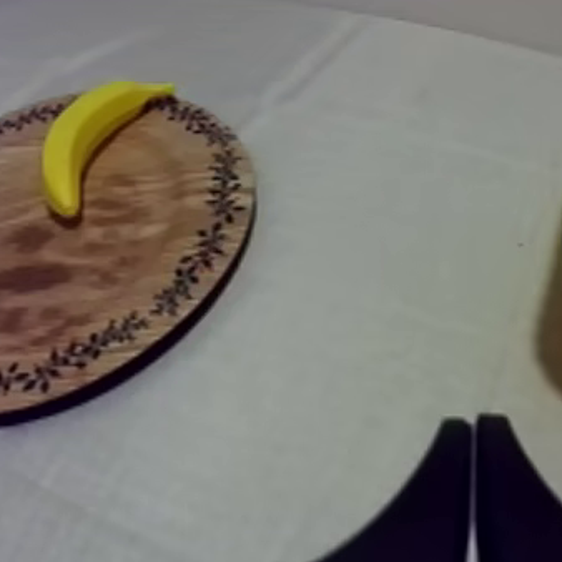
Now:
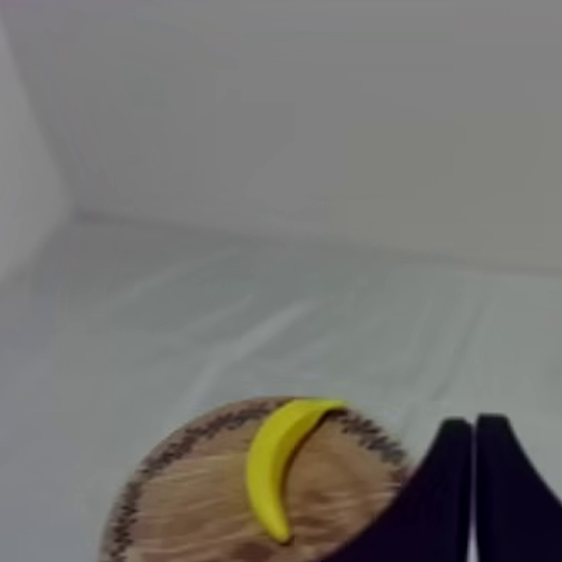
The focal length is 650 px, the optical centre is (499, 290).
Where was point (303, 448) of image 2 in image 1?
[119, 135]
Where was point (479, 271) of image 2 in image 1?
[351, 15]
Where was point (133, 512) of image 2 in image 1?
out of view
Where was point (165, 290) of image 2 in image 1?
[11, 23]
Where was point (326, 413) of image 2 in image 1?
[153, 100]
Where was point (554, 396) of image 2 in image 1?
[419, 112]
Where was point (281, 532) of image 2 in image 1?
[69, 205]
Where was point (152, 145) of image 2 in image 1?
out of view
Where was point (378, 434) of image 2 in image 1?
[208, 121]
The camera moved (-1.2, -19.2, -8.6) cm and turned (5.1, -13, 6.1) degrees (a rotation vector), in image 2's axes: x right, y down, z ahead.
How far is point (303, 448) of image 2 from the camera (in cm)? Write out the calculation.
Same point in image 1: (119, 135)
Lens distortion: too large to triangulate
Depth by eye ≈ 55.7 cm
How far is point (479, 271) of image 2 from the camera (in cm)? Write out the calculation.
Same point in image 1: (351, 15)
Lens distortion: too large to triangulate
Depth by eye ≈ 73.5 cm
